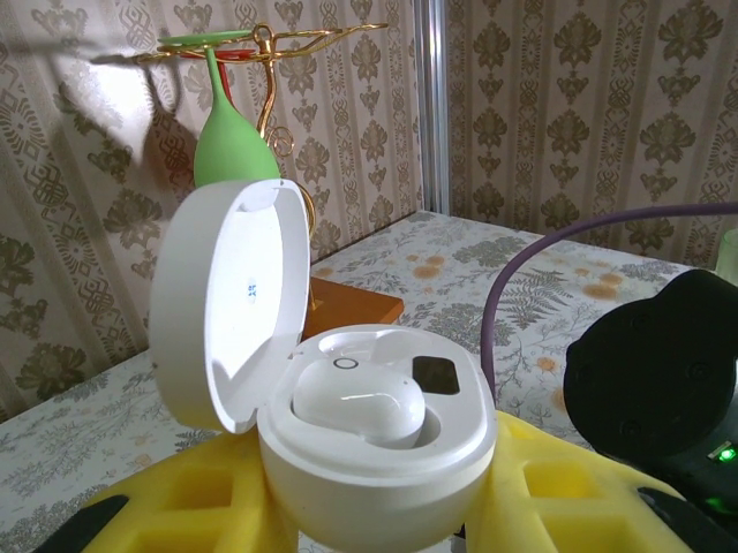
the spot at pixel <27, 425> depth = 46.6 cm.
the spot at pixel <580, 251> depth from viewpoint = 69.2 cm.
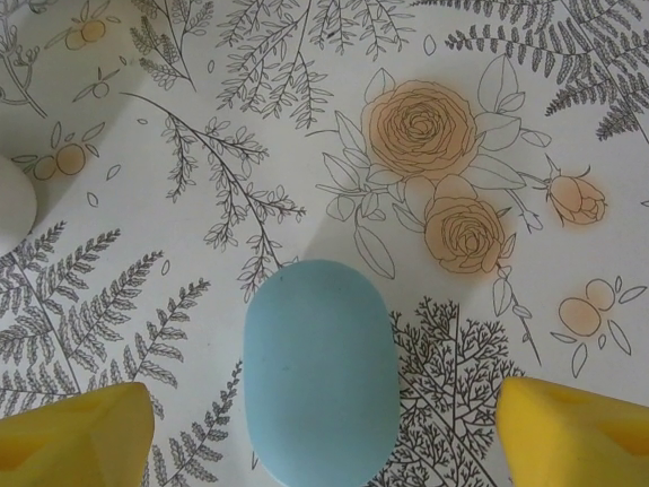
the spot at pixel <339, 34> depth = 17.0 cm.
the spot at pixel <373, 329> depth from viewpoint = 11.4 cm.
